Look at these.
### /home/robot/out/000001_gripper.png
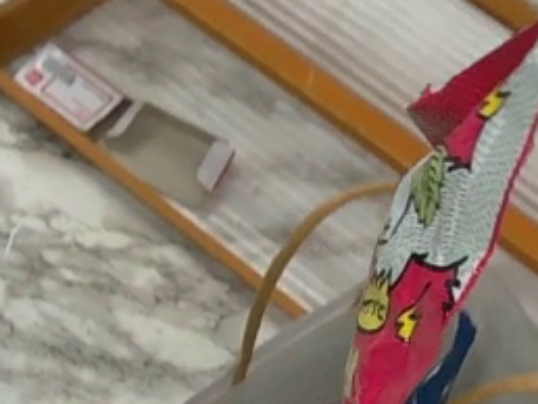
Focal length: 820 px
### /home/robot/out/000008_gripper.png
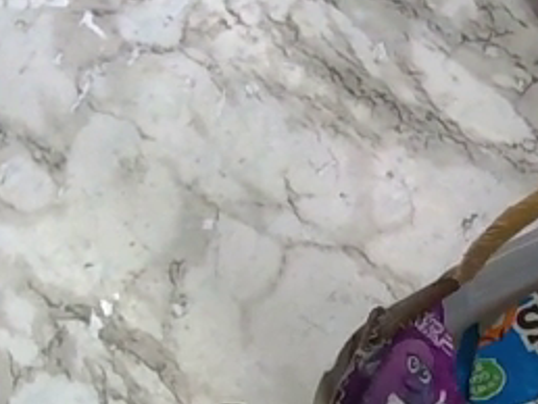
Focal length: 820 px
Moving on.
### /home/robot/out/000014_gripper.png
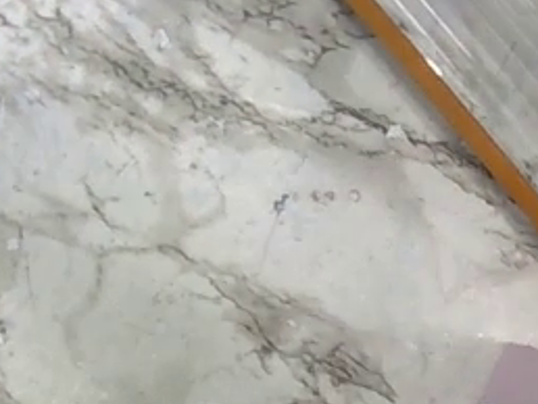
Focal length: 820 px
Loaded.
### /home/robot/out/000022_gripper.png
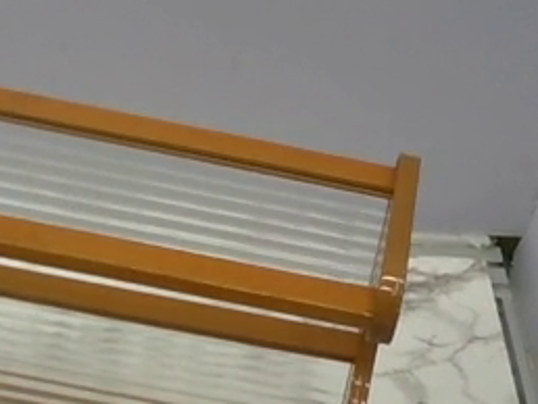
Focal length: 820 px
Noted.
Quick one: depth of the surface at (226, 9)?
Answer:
~67.9 centimetres
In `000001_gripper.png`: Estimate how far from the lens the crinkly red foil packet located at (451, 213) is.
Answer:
~11.5 centimetres
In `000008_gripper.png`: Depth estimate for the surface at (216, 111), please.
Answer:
~44.1 centimetres
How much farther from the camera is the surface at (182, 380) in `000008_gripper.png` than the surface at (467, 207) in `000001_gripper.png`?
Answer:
29.9 centimetres
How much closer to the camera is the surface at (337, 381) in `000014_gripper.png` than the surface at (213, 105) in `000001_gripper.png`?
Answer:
22.4 centimetres
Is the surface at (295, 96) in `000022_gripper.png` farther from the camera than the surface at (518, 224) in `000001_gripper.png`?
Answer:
yes
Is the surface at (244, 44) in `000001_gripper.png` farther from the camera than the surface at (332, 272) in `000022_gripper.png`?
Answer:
yes
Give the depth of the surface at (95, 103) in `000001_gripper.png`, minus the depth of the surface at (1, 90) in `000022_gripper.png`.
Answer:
14.4 centimetres
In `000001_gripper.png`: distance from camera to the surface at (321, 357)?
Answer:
~28.5 centimetres
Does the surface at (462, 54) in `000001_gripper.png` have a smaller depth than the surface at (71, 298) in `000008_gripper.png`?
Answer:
no
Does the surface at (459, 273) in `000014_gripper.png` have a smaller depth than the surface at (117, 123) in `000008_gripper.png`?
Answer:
yes
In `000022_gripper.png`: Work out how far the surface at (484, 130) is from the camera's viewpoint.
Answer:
~74.6 centimetres
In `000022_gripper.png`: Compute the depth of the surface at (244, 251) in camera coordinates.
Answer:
~37.4 centimetres
